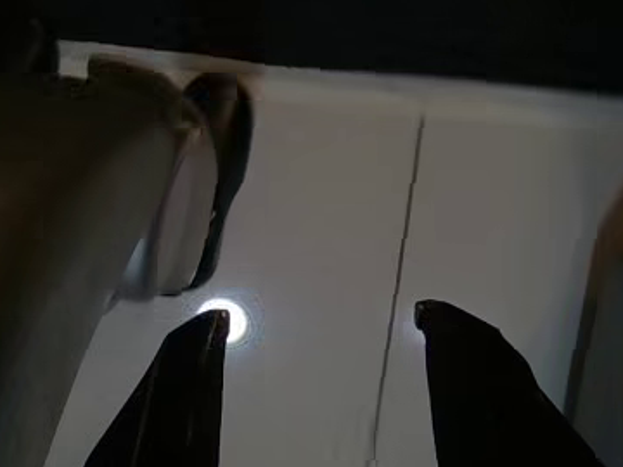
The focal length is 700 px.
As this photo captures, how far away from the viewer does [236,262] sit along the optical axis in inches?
25.19

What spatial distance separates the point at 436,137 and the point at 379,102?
60 millimetres

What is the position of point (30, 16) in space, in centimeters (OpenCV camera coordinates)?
(-24.7, -19.1, 59.1)

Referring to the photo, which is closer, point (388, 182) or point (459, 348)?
point (459, 348)

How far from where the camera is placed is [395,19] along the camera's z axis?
604 millimetres

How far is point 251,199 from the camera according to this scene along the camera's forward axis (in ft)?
2.06

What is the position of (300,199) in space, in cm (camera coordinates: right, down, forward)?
(-1.1, -3.2, 63.1)

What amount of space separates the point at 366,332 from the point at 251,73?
10.25 inches

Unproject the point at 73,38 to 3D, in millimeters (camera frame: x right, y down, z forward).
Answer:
(-208, -171, 592)

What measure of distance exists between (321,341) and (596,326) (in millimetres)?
253

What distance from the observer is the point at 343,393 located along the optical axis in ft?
2.21

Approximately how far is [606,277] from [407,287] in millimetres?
181

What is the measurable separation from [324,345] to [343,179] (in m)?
0.16

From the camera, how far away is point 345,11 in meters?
0.60

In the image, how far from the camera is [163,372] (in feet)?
0.30

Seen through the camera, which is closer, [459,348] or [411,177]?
[459,348]

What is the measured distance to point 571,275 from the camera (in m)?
0.67

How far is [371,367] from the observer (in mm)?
669

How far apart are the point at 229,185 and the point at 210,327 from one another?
20.13 inches

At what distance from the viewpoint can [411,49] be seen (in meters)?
0.61
